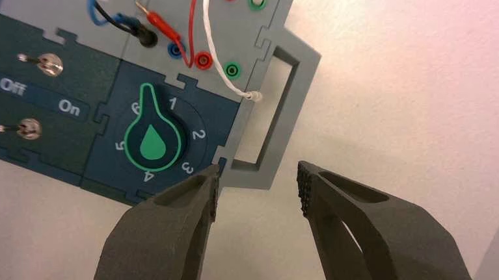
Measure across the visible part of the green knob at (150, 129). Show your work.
Physical size: about 3.7 cm
Edges: (124, 145), (168, 118)
Apparent size = sqrt((168 - 124)^2 + (145 - 118)^2) = 52 px
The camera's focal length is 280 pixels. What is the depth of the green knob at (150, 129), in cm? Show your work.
Depth = focal length * physical size / apparent size = 280 * 3.7 / 52 = 19.9 cm
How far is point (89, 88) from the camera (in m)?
0.216
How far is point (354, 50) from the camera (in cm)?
30.1
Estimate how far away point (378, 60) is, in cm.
30.2
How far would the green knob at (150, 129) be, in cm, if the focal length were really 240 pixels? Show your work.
Depth = focal length * physical size / apparent size = 240 * 3.7 / 52 = 17.1 cm
